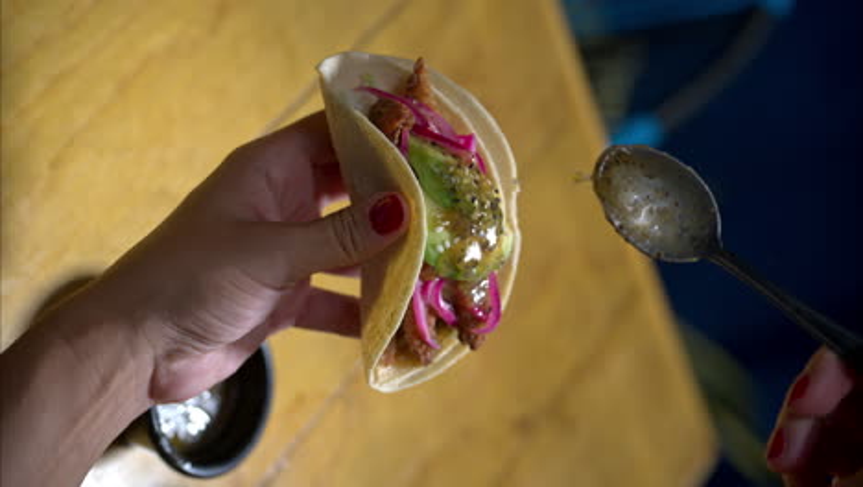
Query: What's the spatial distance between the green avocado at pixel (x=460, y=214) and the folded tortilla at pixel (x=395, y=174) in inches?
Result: around 1.3 inches
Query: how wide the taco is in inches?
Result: around 2.5 inches
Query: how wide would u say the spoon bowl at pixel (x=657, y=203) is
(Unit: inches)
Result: around 1.6 inches
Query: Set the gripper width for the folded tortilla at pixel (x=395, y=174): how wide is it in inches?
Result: around 2.5 inches
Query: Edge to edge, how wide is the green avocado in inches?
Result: around 1.2 inches
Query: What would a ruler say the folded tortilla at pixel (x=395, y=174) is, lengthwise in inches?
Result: around 5.0 inches
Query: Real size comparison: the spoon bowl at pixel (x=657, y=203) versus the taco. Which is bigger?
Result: the taco
